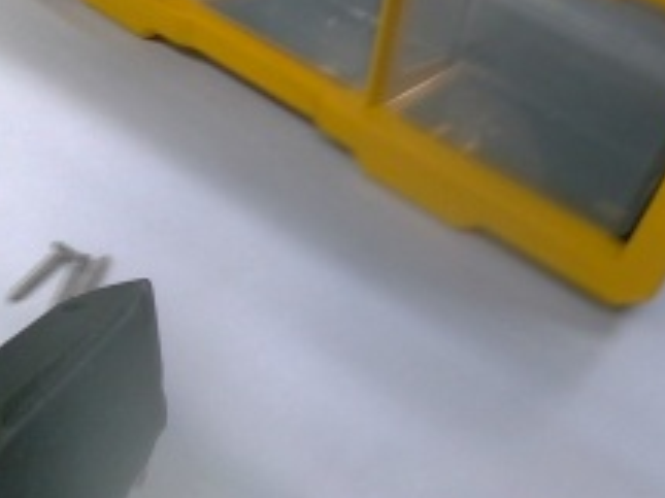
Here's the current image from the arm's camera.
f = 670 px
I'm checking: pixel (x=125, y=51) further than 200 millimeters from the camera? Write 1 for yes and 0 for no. 1
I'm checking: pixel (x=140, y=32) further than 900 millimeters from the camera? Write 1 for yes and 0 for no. 0
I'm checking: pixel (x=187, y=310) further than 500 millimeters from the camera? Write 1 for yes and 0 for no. 0
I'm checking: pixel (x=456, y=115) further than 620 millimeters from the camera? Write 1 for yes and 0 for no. 0
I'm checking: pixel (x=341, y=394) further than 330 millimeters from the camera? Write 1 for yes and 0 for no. 0
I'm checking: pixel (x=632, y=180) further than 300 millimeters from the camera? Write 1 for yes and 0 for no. 0
